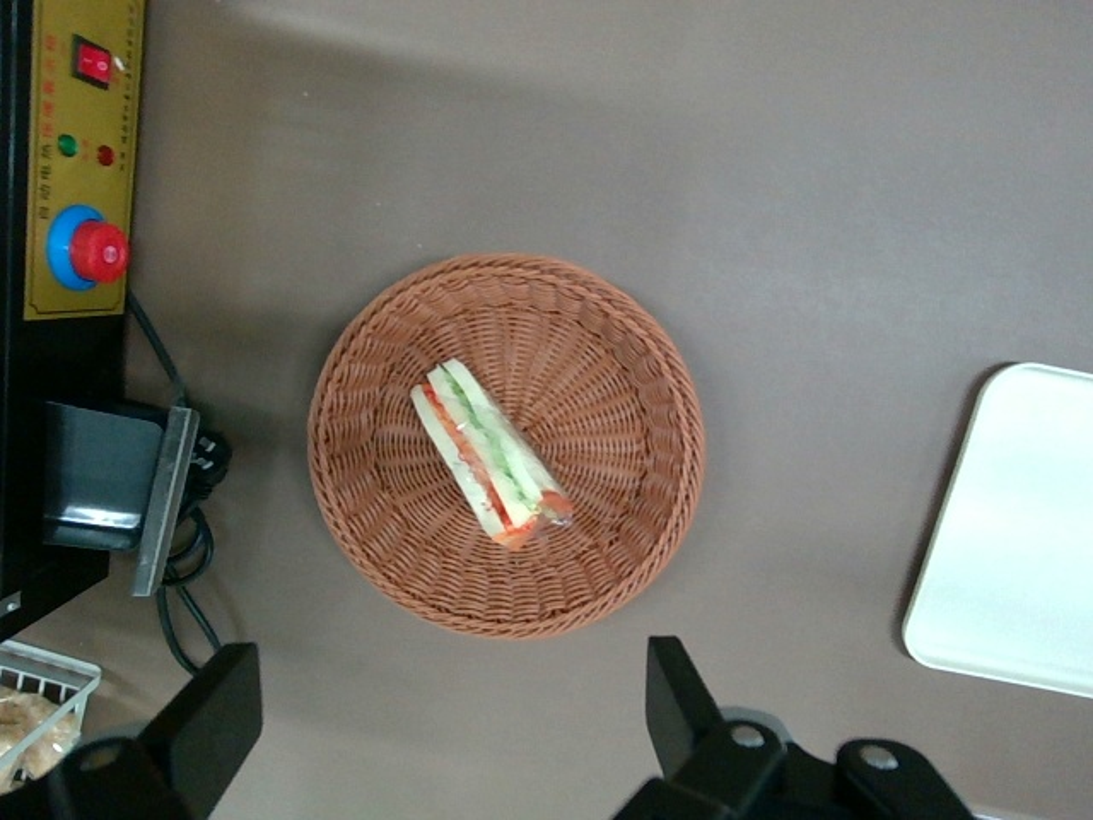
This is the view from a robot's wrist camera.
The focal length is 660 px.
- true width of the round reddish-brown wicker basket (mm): 292
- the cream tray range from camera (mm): 540
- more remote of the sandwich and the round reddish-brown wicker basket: round reddish-brown wicker basket
